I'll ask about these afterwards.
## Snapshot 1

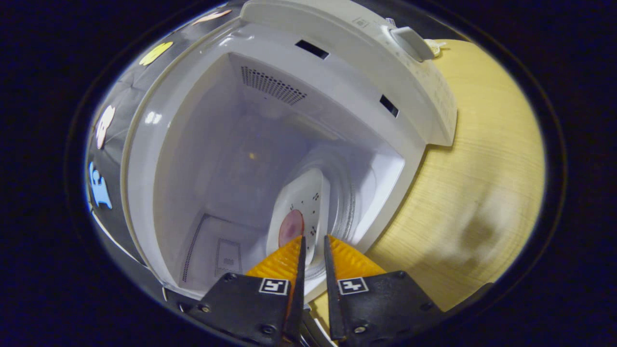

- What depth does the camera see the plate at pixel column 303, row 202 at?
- Maybe 19.8 cm.
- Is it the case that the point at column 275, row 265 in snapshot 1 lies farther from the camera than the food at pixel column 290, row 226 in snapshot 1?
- no
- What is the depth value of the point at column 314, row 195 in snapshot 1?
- About 18.0 cm from the camera.
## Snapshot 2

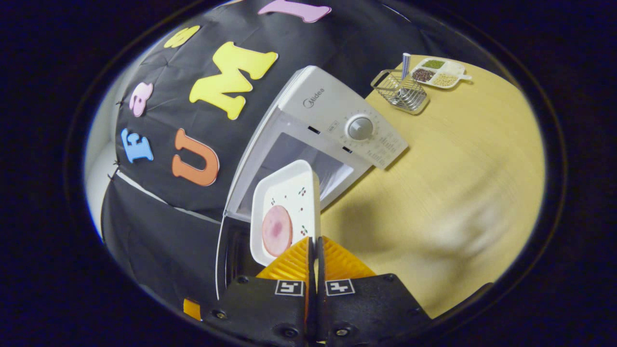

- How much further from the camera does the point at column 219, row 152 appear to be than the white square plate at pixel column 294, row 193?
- 42.2 cm farther.
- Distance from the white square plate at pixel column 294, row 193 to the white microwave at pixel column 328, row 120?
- Roughly 12.7 cm in a straight line.
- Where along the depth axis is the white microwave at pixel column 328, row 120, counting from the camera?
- 20.2 cm.
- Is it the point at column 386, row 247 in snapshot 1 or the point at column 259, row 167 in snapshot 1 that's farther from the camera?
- The more distant is the point at column 259, row 167 in snapshot 1.
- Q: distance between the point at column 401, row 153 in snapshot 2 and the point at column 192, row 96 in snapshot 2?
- About 79.1 cm, straight-line.
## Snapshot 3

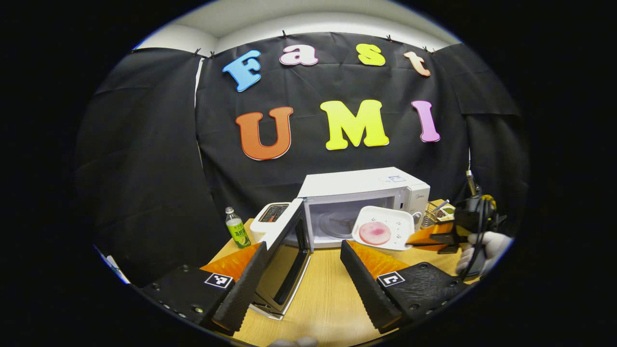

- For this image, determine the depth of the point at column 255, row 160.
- The depth is 71.9 cm.
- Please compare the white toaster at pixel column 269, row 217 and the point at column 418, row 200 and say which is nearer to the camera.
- Looks like the point at column 418, row 200.
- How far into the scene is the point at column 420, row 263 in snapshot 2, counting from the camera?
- The camera is 16.5 cm from the point at column 420, row 263 in snapshot 2.
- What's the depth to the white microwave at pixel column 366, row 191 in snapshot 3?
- It's about 38.5 cm away.
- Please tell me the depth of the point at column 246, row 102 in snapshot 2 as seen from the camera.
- 51.4 cm, roughly.
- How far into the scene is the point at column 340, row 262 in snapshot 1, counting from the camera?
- Its depth is about 9.2 cm.
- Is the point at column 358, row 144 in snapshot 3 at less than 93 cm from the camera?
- yes
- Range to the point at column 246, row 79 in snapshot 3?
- It's about 64.4 cm away.
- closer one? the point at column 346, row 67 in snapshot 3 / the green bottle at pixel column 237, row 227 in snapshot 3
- The green bottle at pixel column 237, row 227 in snapshot 3, by the look of it.
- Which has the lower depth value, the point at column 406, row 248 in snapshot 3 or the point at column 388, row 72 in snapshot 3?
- The point at column 406, row 248 in snapshot 3 sits closer.
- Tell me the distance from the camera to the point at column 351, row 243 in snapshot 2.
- The camera is 31.0 cm from the point at column 351, row 243 in snapshot 2.
